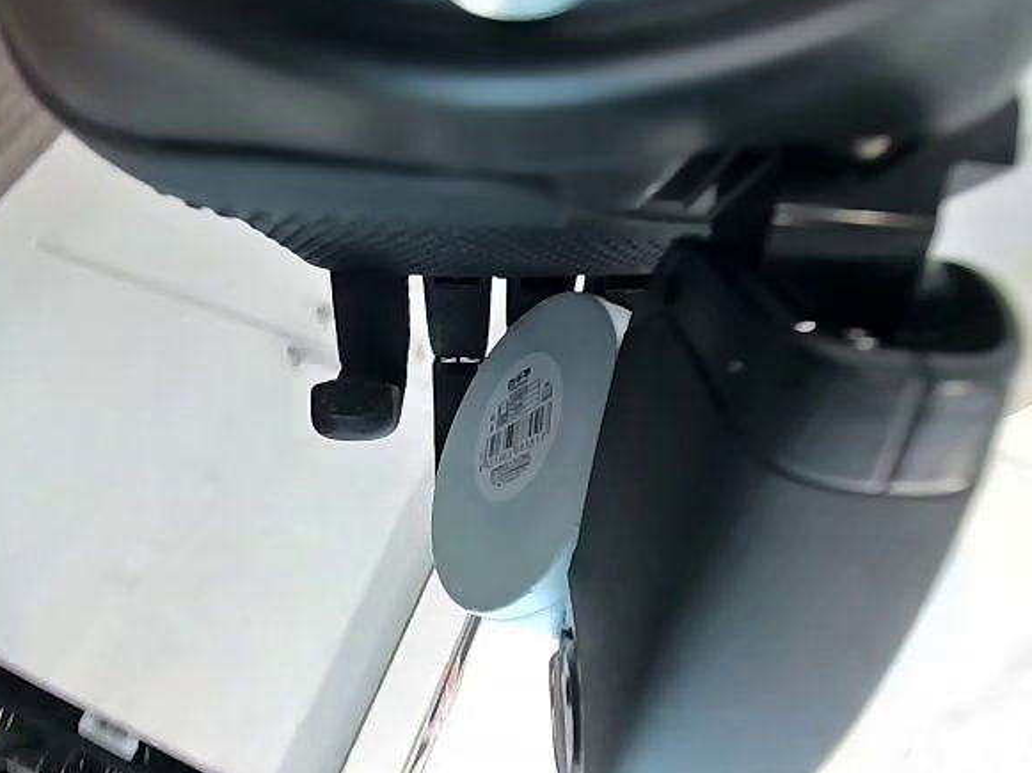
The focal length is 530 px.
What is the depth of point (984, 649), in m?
0.48
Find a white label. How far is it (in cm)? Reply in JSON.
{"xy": [524, 407], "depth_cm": 9.6}
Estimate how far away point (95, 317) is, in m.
0.61
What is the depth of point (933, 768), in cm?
44.8
